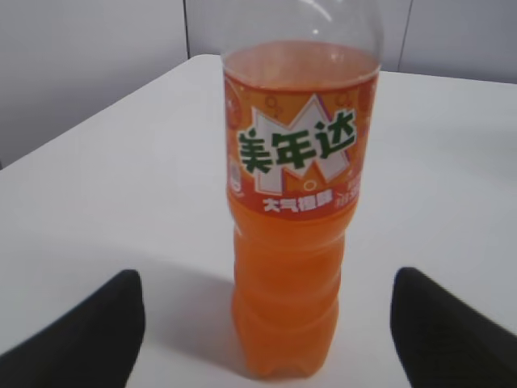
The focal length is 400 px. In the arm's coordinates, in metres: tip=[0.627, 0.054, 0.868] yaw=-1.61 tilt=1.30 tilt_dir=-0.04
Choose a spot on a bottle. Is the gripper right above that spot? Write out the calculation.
Bottle: at (295, 243)
Spot straight below the gripper: below the picture
Offset right in the picture ≈ 0.013 m
Offset up in the picture ≈ 0.040 m
Picture right, in the arm's axes = (cos(yaw), sin(yaw)) = (cos(-1.61), sin(-1.61)) = (-0.039, -0.999)
Picture up, in the arm's axes = (-sin(yaw), cos(yaw)) = (0.999, -0.039)
Move = offset right × picture right + offset up × picture up = 0.013 × (-0.039, -0.999) + 0.040 × (0.999, -0.039) = (0.039, -0.015) m
New position = tip + move = (0.627, 0.054) + (0.039, -0.015) = (0.666, 0.039) m
Distance to move = √(0.039² + (-0.015)²) = 0.042 m
Lined up (within 0.02 m)? 0.042 ≥ 0.02, so no
